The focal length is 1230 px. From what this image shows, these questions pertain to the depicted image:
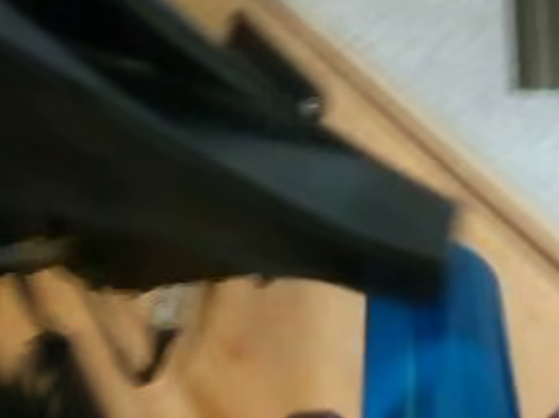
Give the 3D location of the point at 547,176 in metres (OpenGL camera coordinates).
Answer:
(0.084, 0.010, -0.380)

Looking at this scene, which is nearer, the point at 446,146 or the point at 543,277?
the point at 543,277

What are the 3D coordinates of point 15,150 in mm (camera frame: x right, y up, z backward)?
(-28, 6, -136)

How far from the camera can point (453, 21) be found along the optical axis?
414 mm

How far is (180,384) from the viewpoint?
0.600 metres

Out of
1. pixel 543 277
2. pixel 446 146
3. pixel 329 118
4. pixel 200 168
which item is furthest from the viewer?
pixel 329 118

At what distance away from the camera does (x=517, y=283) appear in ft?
1.296

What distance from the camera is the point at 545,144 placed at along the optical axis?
0.380m

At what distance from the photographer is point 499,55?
0.395 m

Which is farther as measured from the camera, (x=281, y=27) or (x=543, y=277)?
(x=281, y=27)

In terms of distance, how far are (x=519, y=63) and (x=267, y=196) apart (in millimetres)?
219

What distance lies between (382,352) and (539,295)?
26.6cm

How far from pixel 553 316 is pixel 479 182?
0.054 m

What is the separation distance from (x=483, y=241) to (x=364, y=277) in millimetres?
269

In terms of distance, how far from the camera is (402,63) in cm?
44.0

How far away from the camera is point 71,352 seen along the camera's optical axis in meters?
0.625

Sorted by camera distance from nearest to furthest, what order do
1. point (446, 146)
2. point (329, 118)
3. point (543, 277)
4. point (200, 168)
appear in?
point (200, 168) < point (543, 277) < point (446, 146) < point (329, 118)

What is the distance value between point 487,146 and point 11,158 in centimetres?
28.5

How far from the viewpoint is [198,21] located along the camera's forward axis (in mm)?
569

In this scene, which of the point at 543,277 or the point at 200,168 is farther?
the point at 543,277

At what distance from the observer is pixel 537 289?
15.27 inches

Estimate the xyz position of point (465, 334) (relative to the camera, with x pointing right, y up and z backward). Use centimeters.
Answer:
(1.9, -1.3, -12.9)

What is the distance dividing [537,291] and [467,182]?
48 mm
